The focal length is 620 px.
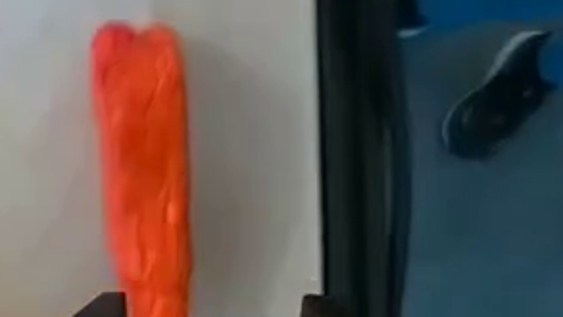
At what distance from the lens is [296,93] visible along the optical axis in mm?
197

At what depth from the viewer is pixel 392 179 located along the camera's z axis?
0.20m

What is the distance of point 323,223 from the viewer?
0.20 m

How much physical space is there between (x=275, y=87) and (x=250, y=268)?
0.183 ft

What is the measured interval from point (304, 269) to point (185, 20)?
0.08 m

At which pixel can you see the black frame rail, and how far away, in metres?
[356,95], 0.201 metres

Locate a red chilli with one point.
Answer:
(148, 250)

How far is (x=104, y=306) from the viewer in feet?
0.31

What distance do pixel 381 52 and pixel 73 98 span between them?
0.311 feet

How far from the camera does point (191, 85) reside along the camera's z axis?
0.19m

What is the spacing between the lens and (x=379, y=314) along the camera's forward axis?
0.662 feet

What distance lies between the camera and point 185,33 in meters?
0.19

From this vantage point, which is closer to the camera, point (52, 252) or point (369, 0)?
point (52, 252)

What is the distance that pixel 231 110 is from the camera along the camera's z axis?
7.50 inches

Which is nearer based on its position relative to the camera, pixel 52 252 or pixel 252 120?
pixel 52 252

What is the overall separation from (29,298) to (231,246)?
62 millimetres

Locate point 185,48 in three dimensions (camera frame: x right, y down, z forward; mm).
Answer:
(-29, -32, 187)

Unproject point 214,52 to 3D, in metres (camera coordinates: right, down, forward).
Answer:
(-0.021, -0.031, 0.189)
